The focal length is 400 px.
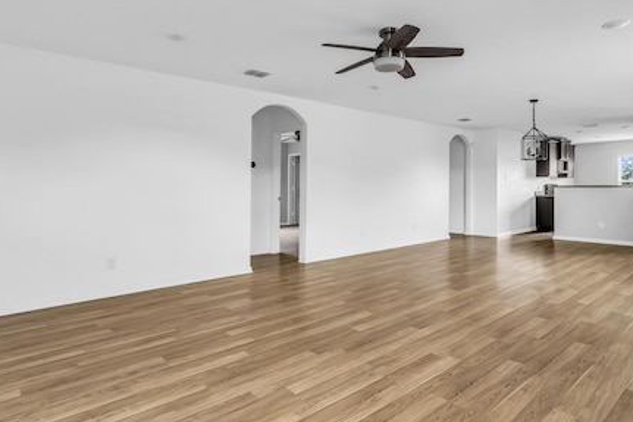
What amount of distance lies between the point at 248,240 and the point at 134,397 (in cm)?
324

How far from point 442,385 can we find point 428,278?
109 inches

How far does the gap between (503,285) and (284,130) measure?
14.4 feet

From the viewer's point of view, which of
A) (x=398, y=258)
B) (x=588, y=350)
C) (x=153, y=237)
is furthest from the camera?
(x=398, y=258)

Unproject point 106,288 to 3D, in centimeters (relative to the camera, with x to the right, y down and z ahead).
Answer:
(-223, 83, 461)

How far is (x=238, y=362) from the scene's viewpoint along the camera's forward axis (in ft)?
9.23

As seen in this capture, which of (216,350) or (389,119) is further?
(389,119)

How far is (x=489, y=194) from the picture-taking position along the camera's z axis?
8.81 metres

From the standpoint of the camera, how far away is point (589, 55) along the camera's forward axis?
12.0 ft

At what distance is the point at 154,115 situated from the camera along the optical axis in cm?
484

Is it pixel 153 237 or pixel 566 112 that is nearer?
pixel 153 237

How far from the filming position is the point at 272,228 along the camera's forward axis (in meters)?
7.32

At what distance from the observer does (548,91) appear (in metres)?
5.17

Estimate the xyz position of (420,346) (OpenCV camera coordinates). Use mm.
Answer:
(791, 1004, 2923)

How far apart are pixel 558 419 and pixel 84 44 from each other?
4751 millimetres

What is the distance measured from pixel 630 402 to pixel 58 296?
488 centimetres

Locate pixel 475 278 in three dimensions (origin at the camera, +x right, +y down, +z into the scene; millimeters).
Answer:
(2048, 863, 4912)

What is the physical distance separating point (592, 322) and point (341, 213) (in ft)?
13.4

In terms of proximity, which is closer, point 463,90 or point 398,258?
point 463,90

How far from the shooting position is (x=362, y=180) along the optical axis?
6939 millimetres

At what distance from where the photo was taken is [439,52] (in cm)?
311

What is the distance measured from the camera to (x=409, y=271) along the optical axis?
18.0 feet

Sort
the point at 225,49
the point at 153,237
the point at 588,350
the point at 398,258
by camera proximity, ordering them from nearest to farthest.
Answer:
the point at 588,350, the point at 225,49, the point at 153,237, the point at 398,258
